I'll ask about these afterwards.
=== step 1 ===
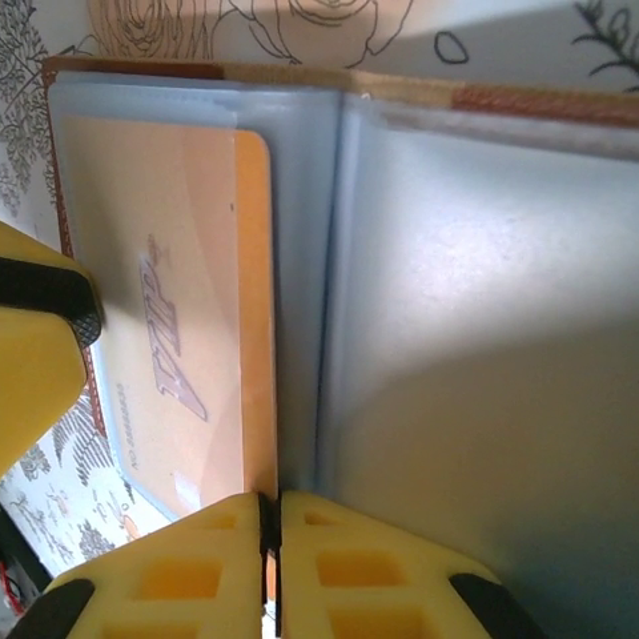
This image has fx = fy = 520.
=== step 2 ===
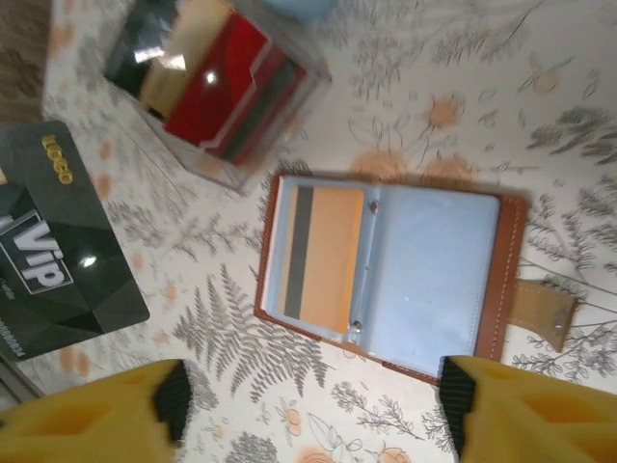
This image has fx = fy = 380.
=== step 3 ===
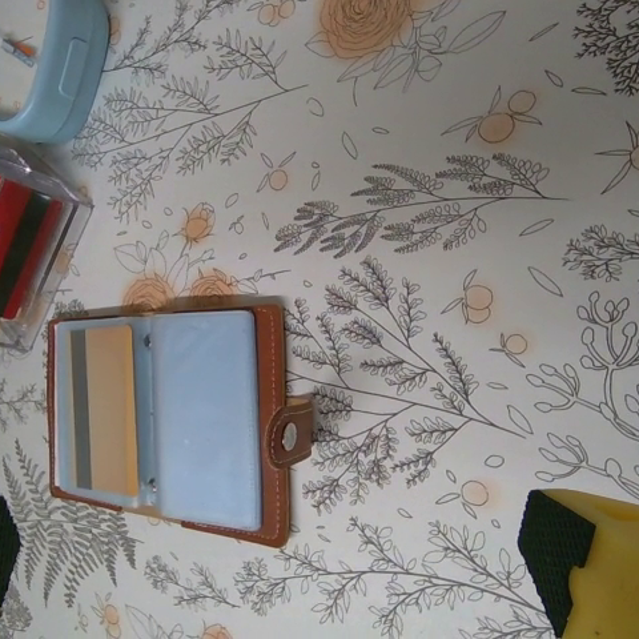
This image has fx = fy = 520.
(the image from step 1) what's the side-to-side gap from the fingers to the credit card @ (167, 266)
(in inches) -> 0.7 inches to the left
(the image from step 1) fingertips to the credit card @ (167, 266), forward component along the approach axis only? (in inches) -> 0.6 inches
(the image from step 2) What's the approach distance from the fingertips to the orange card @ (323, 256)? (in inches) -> 5.3 inches
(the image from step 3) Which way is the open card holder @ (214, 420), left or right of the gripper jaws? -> Left
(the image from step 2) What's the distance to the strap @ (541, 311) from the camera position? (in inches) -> 6.9 inches
